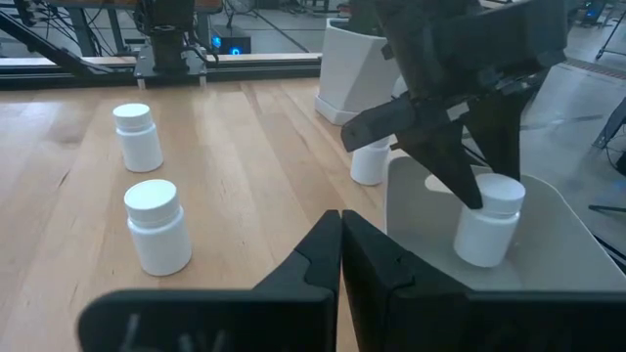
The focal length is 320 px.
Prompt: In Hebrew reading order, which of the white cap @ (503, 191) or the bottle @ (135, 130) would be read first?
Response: the white cap

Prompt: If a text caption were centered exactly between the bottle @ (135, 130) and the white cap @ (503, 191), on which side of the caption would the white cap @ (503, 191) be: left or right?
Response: right

